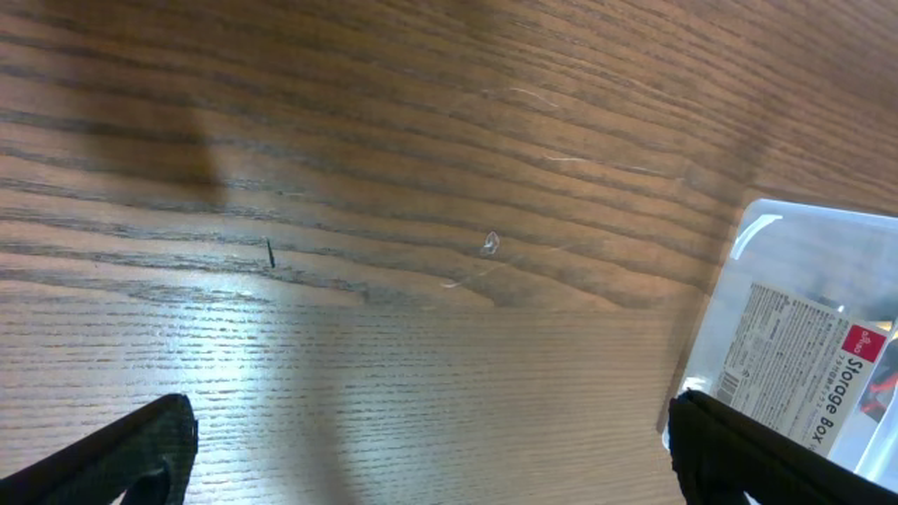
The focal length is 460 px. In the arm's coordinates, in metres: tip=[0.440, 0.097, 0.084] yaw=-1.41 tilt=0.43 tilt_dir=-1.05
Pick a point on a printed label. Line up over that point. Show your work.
Printed label: at (803, 355)
Where the gripper would land: (354, 271)
Error right in the picture ≈ 0.192 m
Error up in the picture ≈ -0.045 m
Picture right, in the arm's axes = (cos(yaw), sin(yaw)) = (cos(-1.41), sin(-1.41)) = (0.160, -0.987)
Picture up, in the arm's axes = (-sin(yaw), cos(yaw)) = (0.987, 0.160)
Move = error right × picture right + error up × picture up = 0.192 × (0.160, -0.987) + (-0.045) × (0.987, 0.160) = (-0.014, -0.197) m
Goal = tip + move = (0.440, 0.097) + (-0.014, -0.197) = (0.426, -0.100) m
Length of the move = √((-0.014)² + (-0.197)²) = 0.197 m
Already lined up (within 0.02 m)? 0.197 ≥ 0.02, so no
